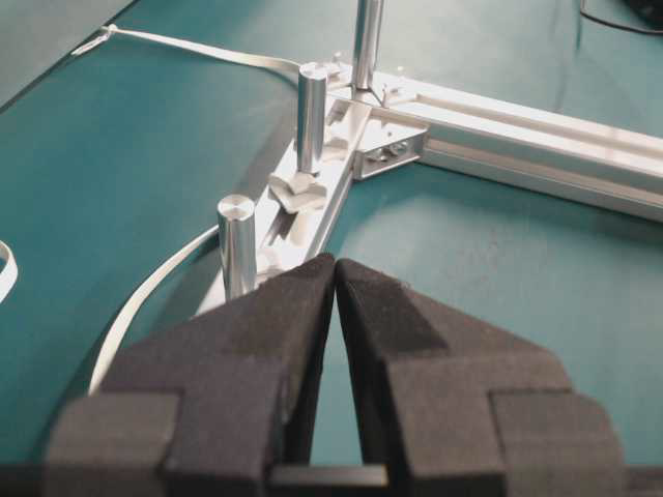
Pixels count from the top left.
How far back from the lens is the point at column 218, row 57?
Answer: ~0.411m
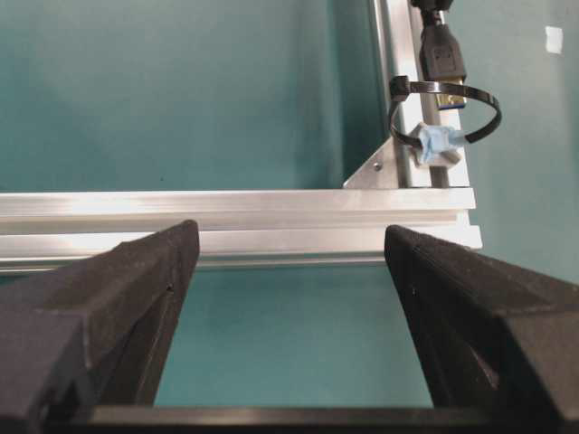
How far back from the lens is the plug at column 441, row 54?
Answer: ~0.251m
